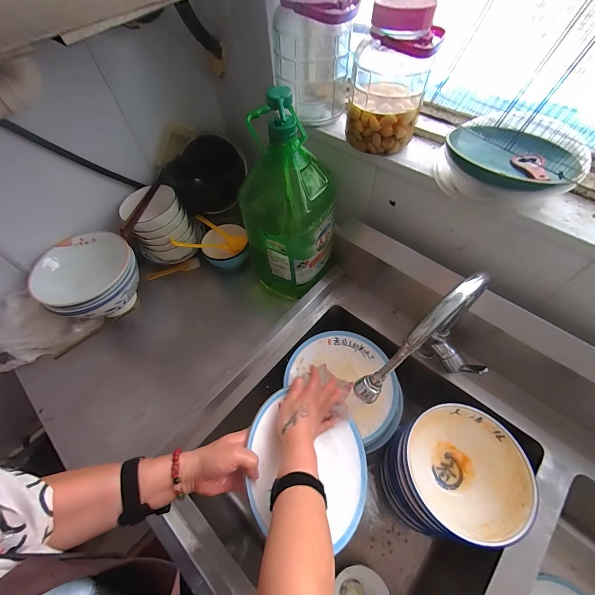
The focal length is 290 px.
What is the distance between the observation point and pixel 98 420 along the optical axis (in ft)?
2.123

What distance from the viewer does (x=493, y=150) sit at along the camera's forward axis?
0.494m

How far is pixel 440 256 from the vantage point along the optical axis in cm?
64.1

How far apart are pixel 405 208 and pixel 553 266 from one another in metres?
0.283

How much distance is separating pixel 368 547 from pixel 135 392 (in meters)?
0.650

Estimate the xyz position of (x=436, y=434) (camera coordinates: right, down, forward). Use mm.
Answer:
(271, 267, 565)

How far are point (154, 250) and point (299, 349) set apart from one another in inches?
19.01

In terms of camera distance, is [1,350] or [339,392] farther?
[1,350]

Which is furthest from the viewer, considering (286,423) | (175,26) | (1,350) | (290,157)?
(1,350)

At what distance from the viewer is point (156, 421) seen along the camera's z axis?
2.080 ft

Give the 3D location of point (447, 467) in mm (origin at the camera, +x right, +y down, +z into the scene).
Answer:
(288, 326, 556)

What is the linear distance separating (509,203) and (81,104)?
85.4 cm

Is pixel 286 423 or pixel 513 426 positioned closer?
pixel 286 423

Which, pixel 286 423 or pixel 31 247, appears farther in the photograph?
pixel 31 247

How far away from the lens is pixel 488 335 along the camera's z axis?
0.635 meters

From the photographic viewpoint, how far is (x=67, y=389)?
0.690 metres

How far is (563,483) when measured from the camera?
515 mm

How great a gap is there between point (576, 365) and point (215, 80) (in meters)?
1.046

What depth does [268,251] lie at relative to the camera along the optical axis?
25.74 inches

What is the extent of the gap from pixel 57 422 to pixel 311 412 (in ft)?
1.960

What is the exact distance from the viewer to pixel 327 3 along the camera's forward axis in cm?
51.1

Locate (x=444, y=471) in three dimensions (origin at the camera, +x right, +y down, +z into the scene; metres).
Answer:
(0.281, 0.332, 0.552)

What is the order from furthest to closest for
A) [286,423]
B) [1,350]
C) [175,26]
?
[1,350] → [175,26] → [286,423]
